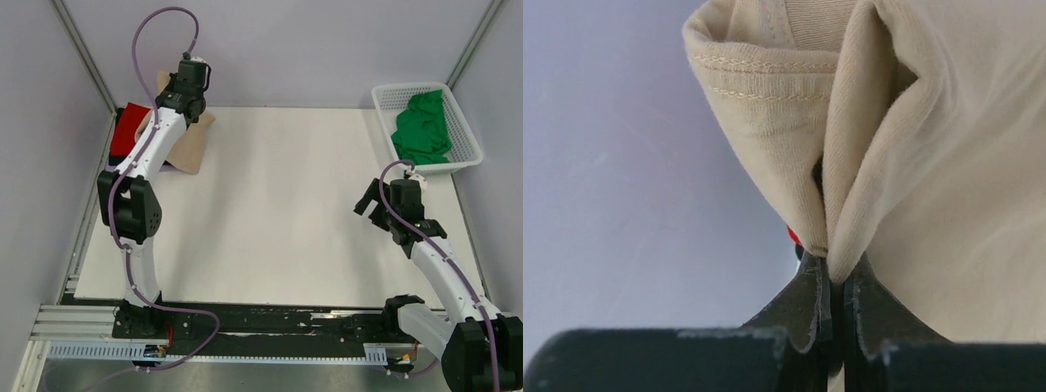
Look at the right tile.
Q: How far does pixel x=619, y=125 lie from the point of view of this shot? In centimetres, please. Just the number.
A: 37.9
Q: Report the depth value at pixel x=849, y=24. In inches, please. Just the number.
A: 4.3
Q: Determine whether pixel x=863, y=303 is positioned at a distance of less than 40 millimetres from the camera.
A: No.
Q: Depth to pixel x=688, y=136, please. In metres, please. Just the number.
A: 0.422
